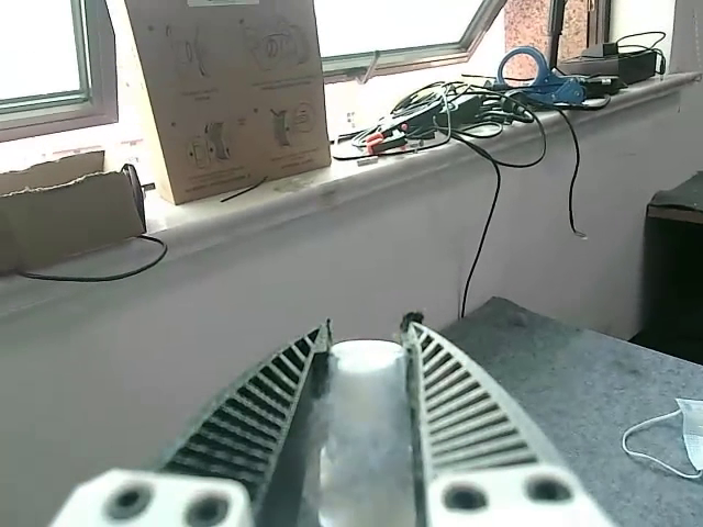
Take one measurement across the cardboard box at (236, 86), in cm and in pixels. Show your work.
True size ~ 18.8 cm
Edge pixels: (138, 103), (322, 73)
Apparent size = sqrt((322 - 138)**2 + (103 - 73)**2) = 186 px
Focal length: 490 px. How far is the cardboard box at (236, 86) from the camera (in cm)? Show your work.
Depth = focal length * true size / apparent size = 490 * 18.8 / 186 = 49.5 cm
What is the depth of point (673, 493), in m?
0.418
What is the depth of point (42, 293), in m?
0.361
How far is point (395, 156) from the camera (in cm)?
57.5
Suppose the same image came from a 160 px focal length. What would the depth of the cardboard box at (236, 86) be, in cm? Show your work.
Depth = focal length * true size / apparent size = 160 * 18.8 / 186 = 16.2 cm
